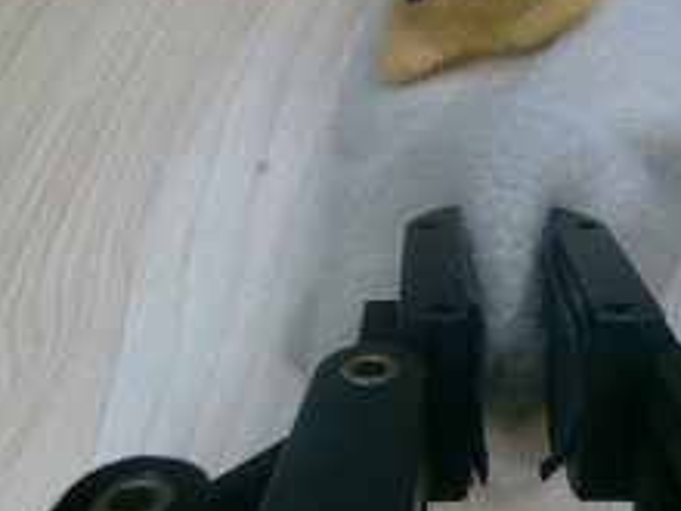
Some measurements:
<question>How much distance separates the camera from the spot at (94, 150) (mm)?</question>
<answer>~225 mm</answer>
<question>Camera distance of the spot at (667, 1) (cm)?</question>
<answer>~10.4 cm</answer>
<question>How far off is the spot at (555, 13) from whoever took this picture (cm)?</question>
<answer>~10.1 cm</answer>
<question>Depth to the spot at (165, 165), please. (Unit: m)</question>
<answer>~0.219 m</answer>
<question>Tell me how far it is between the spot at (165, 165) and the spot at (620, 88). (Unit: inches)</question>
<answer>~6.1 in</answer>
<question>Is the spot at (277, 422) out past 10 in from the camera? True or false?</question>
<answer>false</answer>
